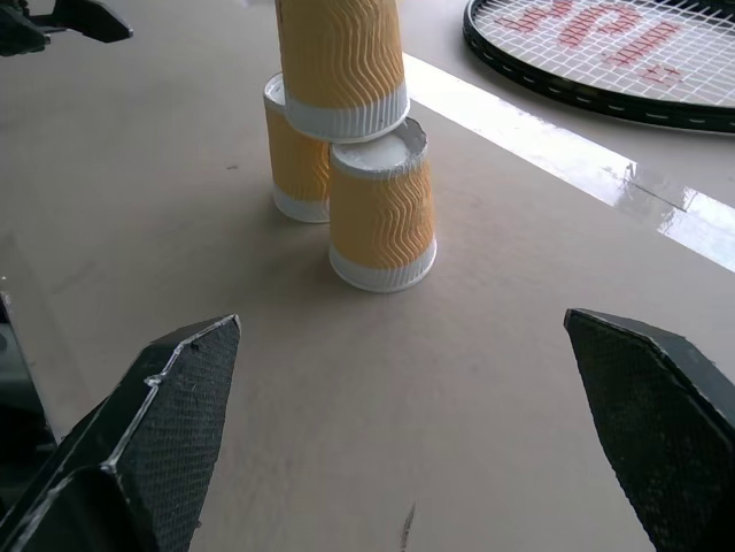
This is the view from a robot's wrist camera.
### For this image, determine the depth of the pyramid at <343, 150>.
24.1 centimetres

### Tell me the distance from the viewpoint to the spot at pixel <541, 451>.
21.3 centimetres

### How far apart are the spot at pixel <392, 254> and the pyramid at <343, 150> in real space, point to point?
6.6 centimetres

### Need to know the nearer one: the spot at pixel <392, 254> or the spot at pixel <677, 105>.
the spot at pixel <392, 254>

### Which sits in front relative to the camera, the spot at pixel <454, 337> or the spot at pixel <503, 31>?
the spot at pixel <454, 337>

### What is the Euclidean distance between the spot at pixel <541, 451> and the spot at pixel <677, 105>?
31.0 centimetres

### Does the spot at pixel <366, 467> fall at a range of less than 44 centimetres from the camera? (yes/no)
yes

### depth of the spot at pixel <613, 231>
29.7 centimetres

